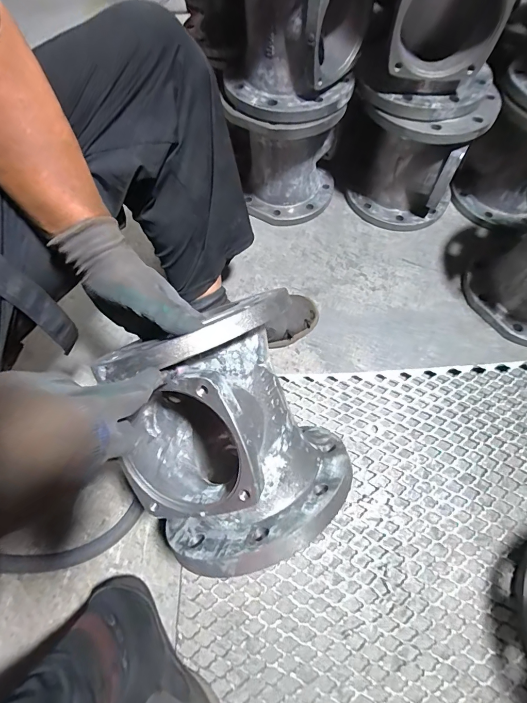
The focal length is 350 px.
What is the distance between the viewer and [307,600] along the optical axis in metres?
0.545

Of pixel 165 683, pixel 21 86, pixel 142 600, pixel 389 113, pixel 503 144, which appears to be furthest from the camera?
pixel 503 144

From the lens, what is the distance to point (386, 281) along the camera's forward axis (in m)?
0.736

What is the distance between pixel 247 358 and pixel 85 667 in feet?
1.165

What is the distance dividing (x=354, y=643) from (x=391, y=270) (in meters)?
0.627

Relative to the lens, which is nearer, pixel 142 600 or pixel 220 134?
pixel 220 134

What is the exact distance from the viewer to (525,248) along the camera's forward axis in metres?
0.580

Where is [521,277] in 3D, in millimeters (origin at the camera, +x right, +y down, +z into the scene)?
(463, -137, 604)

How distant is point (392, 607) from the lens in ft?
1.753

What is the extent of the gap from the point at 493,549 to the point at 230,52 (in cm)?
98.9

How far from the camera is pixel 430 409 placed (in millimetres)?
627

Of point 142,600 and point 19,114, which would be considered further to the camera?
point 142,600

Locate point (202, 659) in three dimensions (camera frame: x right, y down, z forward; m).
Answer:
(-0.079, 0.399, 0.529)

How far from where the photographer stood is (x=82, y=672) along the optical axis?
0.412 metres

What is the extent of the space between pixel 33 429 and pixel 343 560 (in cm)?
49.8

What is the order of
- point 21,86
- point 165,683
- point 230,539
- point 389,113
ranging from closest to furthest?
point 21,86 → point 230,539 → point 165,683 → point 389,113

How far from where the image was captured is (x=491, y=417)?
0.615m

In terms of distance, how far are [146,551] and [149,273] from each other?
44.4cm

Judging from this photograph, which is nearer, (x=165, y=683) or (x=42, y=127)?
(x=42, y=127)

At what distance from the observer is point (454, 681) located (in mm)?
504

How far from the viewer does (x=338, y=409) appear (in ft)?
2.089

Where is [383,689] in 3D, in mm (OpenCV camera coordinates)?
(156, 422, 507)

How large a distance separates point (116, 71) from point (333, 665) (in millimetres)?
750
